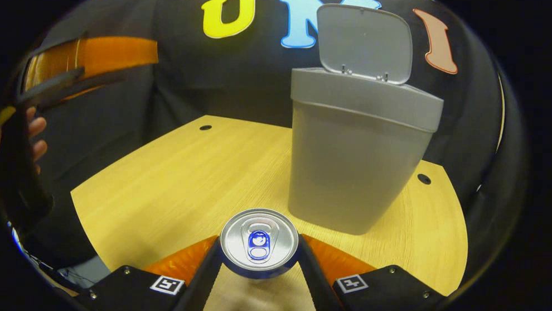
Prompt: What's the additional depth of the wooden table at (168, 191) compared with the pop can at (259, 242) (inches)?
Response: around 9.3 inches

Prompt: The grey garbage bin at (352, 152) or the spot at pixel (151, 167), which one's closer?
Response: the grey garbage bin at (352, 152)

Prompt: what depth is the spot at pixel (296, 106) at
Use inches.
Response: around 8.9 inches

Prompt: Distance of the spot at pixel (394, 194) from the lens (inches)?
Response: around 8.2 inches

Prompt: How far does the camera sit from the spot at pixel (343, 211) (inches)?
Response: around 10.4 inches

